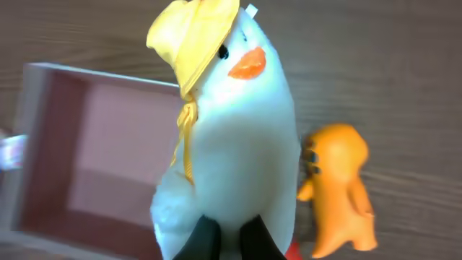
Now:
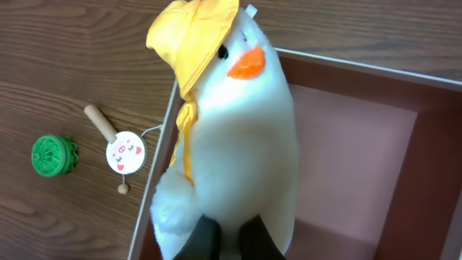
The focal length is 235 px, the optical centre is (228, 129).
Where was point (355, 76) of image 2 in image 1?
[143, 84]
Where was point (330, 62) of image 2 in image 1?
[119, 77]
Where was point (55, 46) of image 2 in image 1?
out of view
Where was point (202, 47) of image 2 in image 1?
moved
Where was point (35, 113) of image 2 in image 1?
out of view
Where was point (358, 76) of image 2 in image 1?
[143, 83]
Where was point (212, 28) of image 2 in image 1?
moved
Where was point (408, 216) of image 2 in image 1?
hidden
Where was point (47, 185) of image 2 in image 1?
out of view
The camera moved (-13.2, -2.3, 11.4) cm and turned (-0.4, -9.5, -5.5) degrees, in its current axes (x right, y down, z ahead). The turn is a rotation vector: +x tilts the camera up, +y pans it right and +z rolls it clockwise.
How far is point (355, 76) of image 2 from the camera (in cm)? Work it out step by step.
Same point in image 1: (143, 84)
Lens distortion: small
Without the rotation = (143, 84) rotated by (0.4, 9.5, 5.5) degrees = (189, 78)
Disparity in x = 189 − 355 = -166 px
Pixels from centre = 189 − 228 = -39 px
Depth = (focal length × move right − pixels from centre × move ahead) ÷ disparity = (235 × (-13.2) − (-39) × 11.4) ÷ (-166) = (-3102 − (-444.6)) ÷ (-166) = -2657.4 ÷ (-166) = 16.0 cm
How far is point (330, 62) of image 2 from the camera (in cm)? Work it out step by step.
Same point in image 1: (119, 77)
Lens distortion: small
Without the rotation = (119, 77) rotated by (0.4, 9.5, 5.5) degrees = (168, 70)
Disparity in x = 168 − 330 = -162 px
Pixels from centre = 168 − 228 = -60 px
Depth = (focal length × move right − pixels from centre × move ahead) ÷ disparity = (235 × (-13.2) − (-60) × 11.4) ÷ (-162) = (-3102 − (-684)) ÷ (-162) = -2418 ÷ (-162) = 14.9 cm
